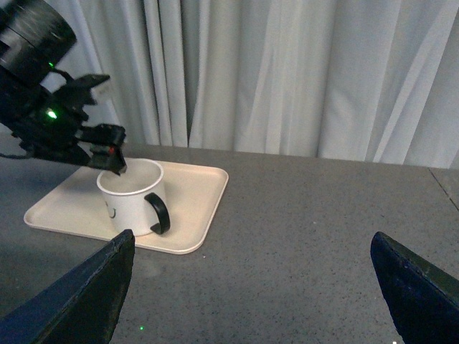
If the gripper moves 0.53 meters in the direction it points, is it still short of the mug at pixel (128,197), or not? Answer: no
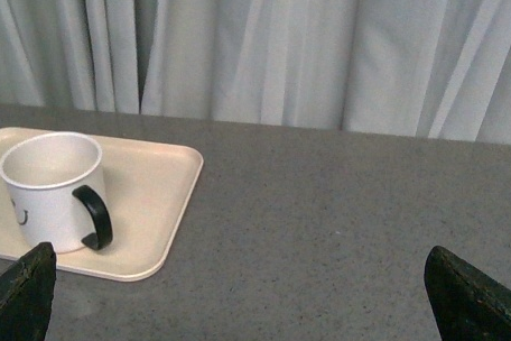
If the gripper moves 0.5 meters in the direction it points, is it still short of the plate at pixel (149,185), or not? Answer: no
